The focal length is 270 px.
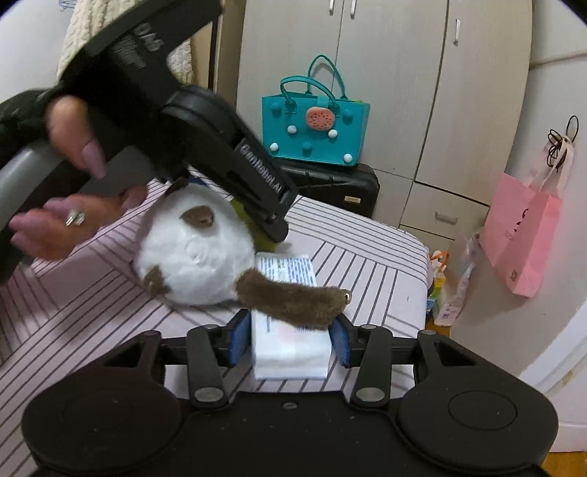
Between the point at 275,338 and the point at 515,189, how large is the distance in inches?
32.75

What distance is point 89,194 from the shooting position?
11.2 centimetres

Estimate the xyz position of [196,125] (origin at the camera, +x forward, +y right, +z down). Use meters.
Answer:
(0.102, -0.039, -0.054)

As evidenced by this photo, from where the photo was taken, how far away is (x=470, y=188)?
2.783 feet

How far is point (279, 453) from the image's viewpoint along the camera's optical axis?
4.1 centimetres

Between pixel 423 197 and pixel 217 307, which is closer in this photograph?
pixel 217 307

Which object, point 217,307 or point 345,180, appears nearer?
point 217,307

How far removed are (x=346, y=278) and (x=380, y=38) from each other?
2.921 ft

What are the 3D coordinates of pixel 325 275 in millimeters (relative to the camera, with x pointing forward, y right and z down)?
(216, 29, 16)

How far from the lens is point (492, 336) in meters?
0.648

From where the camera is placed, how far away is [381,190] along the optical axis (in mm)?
974

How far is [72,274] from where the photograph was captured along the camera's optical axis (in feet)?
0.570

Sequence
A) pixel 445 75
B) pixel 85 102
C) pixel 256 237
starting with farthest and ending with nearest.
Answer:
1. pixel 445 75
2. pixel 256 237
3. pixel 85 102

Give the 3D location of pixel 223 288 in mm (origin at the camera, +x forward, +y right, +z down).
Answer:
(156, -38, 20)

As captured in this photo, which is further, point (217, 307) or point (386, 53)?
point (386, 53)

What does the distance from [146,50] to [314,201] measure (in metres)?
0.254

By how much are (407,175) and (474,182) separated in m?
0.273

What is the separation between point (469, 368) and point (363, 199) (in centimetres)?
76.8

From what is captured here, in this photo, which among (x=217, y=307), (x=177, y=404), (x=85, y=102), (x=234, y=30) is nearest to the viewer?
(x=177, y=404)

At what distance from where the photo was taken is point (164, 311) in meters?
0.165

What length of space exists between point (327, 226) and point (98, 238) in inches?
9.03

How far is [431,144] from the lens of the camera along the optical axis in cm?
81.2

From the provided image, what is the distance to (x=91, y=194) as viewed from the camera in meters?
0.113
